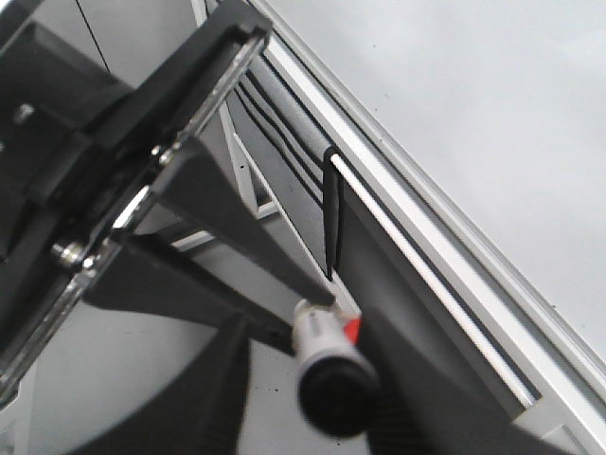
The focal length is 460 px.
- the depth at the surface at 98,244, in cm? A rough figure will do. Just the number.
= 14
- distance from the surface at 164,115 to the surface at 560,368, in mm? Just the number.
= 289
